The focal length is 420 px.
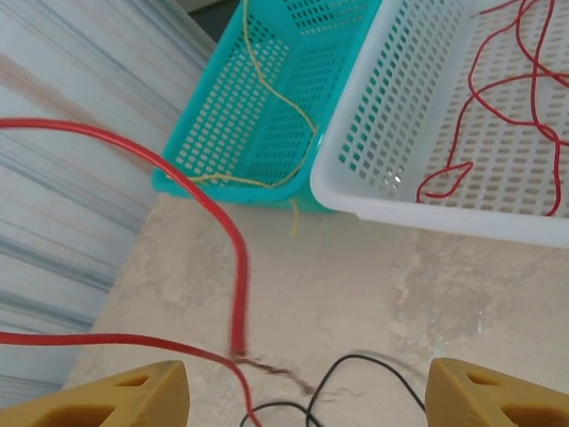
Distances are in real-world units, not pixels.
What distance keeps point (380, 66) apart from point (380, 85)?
0.062ft

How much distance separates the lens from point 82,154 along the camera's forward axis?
27.83 inches

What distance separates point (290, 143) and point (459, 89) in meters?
0.22

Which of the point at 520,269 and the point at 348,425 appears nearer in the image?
the point at 520,269

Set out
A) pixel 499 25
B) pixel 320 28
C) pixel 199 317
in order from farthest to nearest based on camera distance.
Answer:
pixel 320 28 > pixel 199 317 > pixel 499 25

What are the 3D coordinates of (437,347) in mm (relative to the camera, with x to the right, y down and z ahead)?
(125, 109, 333)

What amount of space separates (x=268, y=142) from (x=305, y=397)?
34.8 centimetres

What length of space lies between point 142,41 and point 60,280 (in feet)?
1.42

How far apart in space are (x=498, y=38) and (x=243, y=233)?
36.3cm

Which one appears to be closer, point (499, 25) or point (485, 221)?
point (485, 221)

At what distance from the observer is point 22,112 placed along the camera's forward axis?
2.112ft

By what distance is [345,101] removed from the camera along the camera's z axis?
0.38 meters

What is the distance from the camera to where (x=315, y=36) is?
0.64 metres

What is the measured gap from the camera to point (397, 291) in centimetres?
37.7

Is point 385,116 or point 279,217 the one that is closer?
point 385,116

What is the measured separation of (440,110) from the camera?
1.413 feet

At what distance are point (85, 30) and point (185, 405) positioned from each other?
0.75m

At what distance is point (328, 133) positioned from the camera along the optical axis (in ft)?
1.21

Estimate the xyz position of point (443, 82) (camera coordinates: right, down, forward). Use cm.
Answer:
(16.8, -13.8, 44.0)

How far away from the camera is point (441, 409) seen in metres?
0.08

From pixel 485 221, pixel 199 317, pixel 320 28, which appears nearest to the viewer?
pixel 485 221

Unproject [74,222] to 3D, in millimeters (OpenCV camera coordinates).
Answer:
(-346, 16, 706)

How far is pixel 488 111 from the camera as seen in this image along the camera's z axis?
0.40m
